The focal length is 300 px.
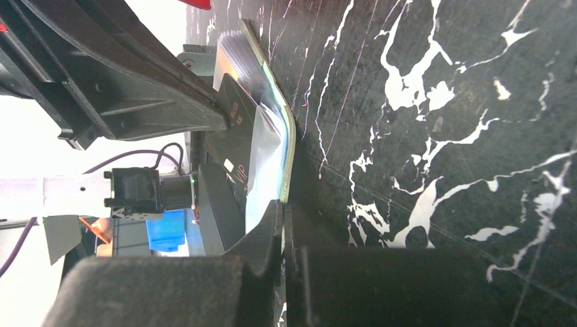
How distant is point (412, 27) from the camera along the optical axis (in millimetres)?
83

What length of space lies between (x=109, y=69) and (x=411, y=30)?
16.9 cm

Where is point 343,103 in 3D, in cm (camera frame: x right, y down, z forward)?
(2.2, -2.5, 11.7)

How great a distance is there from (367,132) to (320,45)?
0.05m

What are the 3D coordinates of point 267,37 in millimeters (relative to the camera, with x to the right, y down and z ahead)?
(-13, -81, 184)

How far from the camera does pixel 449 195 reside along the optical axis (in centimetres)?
7.7

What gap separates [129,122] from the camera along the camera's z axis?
19.9cm

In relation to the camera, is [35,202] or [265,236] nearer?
[265,236]

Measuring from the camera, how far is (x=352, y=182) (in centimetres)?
11.6

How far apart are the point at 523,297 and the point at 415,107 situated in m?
0.05

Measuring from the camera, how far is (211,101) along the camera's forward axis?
194 mm

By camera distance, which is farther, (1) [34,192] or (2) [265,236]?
(1) [34,192]

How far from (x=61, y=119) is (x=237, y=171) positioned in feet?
0.36

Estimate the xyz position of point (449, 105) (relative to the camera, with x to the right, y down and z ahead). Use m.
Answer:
(0.041, -0.015, 0.075)

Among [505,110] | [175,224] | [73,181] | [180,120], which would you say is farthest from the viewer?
[175,224]

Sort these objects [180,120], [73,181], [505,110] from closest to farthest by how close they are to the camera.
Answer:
[505,110] → [180,120] → [73,181]

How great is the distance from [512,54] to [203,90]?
0.546ft

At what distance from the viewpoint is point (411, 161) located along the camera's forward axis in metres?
0.09

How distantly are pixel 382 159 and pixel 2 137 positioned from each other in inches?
45.41

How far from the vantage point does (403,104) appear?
89 mm

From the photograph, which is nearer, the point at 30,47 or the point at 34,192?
the point at 30,47

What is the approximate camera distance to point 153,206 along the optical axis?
48.8cm

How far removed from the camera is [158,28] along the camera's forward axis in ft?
2.04
